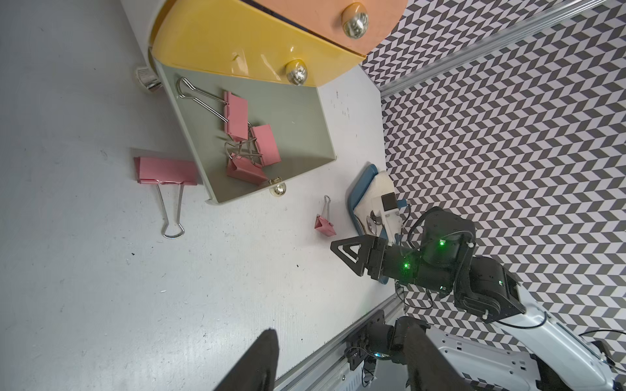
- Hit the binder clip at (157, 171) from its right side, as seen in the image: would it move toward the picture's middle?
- No.
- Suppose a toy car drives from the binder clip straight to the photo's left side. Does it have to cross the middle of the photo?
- No.
